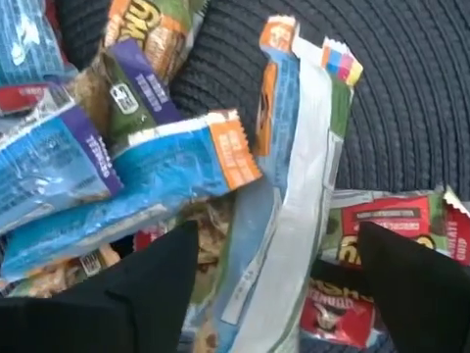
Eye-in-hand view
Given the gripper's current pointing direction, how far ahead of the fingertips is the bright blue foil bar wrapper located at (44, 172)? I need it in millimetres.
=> 5 mm from the fingertips.
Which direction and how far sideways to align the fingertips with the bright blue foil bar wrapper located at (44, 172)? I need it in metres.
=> Just about 0.080 m left.
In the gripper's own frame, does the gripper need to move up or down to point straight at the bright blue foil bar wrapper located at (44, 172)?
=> It's up.
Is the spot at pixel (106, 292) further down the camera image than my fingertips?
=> Yes.
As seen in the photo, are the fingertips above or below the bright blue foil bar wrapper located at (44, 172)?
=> In the photo, the fingertips are below the bright blue foil bar wrapper located at (44, 172).
